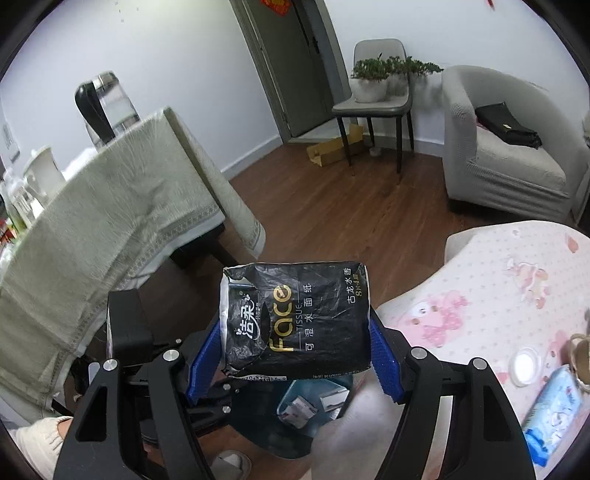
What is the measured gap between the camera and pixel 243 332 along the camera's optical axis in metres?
0.10

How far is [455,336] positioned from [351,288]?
0.11m

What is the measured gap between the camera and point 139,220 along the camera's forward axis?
386 mm

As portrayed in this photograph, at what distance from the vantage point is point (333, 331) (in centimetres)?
9.5

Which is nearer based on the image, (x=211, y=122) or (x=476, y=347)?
(x=476, y=347)

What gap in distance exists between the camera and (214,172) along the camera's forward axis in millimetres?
447

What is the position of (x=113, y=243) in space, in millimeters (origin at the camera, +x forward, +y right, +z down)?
(349, -364, -11)

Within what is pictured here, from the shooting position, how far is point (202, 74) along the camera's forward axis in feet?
4.20

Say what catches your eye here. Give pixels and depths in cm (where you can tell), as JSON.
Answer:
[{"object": "cardboard box", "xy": [334, 148], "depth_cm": 152.1}, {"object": "black bag", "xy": [507, 126]}, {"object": "electric kettle", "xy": [107, 107]}, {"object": "beige cloth", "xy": [111, 222], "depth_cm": 33.5}, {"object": "grey armchair", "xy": [509, 148]}, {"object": "grey chair", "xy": [372, 108], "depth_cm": 92.1}]

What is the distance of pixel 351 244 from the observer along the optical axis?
927 mm

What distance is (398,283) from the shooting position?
0.73m

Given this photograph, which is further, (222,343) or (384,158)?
(384,158)

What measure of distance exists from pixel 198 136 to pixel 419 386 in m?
1.90

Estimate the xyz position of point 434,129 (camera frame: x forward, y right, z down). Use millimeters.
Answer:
(1124, 917, -785)

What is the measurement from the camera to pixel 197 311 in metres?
0.91

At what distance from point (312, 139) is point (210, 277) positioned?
1.64 metres

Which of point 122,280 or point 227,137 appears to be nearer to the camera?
point 122,280

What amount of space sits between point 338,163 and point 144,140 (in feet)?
4.40
